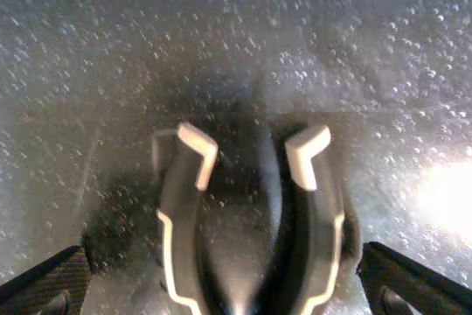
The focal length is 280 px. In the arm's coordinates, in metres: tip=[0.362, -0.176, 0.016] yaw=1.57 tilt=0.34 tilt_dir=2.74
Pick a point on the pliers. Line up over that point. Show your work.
Pliers: pixel (184, 201)
Spot straight below the gripper: (217, 259)
Error right in the image: about -0.010 m
Error up in the image: about 0.026 m
Image right, in the arm's axes = (cos(yaw), sin(yaw)) = (cos(1.57), sin(1.57)) = (0.001, 1.000)
Image up, in the arm's axes = (-sin(yaw), cos(yaw)) = (-1.000, 0.001)
Move = error right * image right + error up * image up = -0.010 * (0.001, 1.000) + 0.026 * (-1.000, 0.001) = (-0.026, -0.010) m
New position = tip + move = (0.362, -0.176) + (-0.026, -0.010) = (0.336, -0.186) m
Distance to move = sqrt((-0.026)^2 + (-0.010)^2) = 0.028 m
Lined up before the move (within 0.02 m)? 0.028 >= 0.02, so no
